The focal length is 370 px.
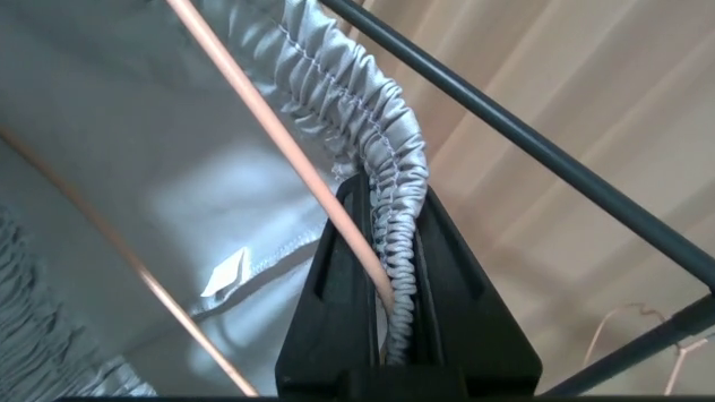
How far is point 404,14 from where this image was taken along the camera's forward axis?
2.051 feet

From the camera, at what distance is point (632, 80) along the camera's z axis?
0.507 m

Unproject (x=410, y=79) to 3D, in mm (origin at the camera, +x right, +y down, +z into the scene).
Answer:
(96, -221, 673)

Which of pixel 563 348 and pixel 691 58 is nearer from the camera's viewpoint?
pixel 691 58

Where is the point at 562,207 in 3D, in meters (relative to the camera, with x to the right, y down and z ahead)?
(0.359, 0.012, 0.642)

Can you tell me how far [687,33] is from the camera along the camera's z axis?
1.496 ft

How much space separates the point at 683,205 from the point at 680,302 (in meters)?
0.175

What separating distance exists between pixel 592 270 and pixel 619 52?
0.365 metres

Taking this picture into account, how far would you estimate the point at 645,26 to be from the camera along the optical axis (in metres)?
0.472

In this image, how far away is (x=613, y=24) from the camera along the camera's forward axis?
48.7 cm

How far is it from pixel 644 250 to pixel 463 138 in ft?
1.142

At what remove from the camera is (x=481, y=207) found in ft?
2.346

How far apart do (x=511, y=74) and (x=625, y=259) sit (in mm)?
369

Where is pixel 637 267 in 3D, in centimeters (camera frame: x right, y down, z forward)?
(47.1, 11.2, 61.6)

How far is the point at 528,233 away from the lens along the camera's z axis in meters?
0.691

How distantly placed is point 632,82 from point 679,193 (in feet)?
0.617

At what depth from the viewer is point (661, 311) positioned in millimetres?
624

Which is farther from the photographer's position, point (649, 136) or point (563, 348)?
point (563, 348)

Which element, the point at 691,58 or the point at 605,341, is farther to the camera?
the point at 605,341

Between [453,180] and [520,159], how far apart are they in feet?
0.412

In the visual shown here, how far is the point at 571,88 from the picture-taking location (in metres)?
0.553
